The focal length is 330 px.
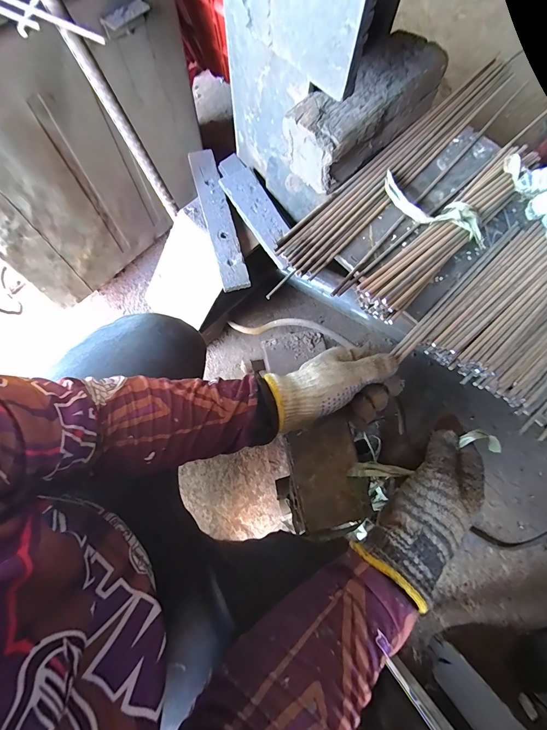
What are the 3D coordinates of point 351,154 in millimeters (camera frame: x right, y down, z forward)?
(105, -283, 443)

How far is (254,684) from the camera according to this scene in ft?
0.842

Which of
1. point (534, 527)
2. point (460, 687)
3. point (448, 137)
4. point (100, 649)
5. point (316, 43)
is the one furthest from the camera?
point (534, 527)

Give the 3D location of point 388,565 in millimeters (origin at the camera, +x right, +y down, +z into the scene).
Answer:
(101, 177, 291)

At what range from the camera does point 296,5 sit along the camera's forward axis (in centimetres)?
27.3

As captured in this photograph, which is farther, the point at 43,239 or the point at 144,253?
the point at 144,253

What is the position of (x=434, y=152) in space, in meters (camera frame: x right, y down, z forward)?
(0.234, -0.309, 0.480)

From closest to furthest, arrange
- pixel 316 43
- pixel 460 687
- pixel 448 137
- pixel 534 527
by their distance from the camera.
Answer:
pixel 316 43
pixel 448 137
pixel 460 687
pixel 534 527

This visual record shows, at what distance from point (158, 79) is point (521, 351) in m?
0.729

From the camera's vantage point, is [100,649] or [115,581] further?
[115,581]

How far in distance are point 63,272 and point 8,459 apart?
60.8 centimetres

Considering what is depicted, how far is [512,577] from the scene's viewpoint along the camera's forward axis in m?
0.691

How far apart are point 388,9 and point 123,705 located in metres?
0.749

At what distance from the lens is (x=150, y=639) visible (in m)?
0.269

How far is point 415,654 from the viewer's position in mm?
649

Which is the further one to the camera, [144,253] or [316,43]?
[144,253]

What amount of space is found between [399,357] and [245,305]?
0.489 m

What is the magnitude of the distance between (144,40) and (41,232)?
0.359 meters

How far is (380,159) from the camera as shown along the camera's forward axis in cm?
45.9

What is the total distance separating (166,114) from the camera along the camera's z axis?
25.22 inches

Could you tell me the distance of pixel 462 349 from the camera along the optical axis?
0.372m

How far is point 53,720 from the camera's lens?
16.7cm

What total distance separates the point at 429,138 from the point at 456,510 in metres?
0.502
